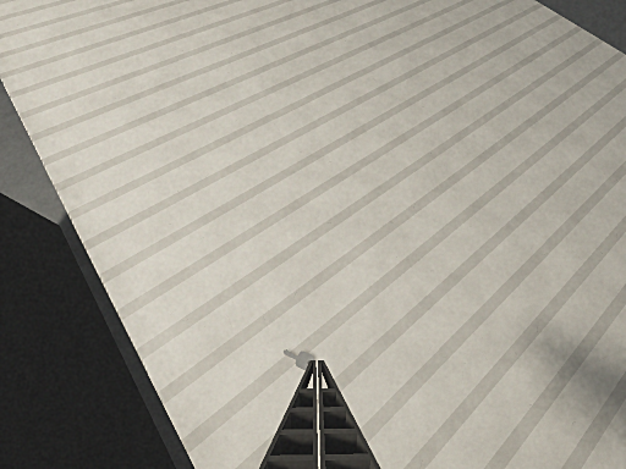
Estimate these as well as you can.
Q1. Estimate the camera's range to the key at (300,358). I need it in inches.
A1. Maybe 13.6 in.

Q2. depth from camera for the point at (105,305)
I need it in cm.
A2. I'd estimate 109.7 cm.

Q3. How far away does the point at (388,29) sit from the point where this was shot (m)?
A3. 0.645 m from the camera.

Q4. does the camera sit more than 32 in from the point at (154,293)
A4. no

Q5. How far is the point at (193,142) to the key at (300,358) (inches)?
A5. Estimated: 15.4 in.

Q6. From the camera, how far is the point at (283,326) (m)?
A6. Roughly 0.363 m.

